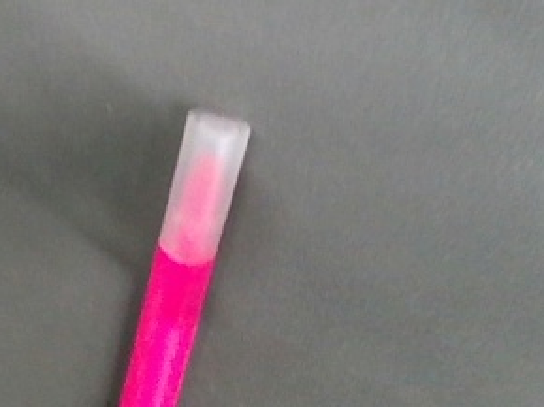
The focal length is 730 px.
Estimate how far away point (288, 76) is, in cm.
17.6
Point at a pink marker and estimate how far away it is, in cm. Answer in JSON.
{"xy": [215, 140], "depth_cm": 17.7}
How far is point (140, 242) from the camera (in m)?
0.20
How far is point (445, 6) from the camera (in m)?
0.17
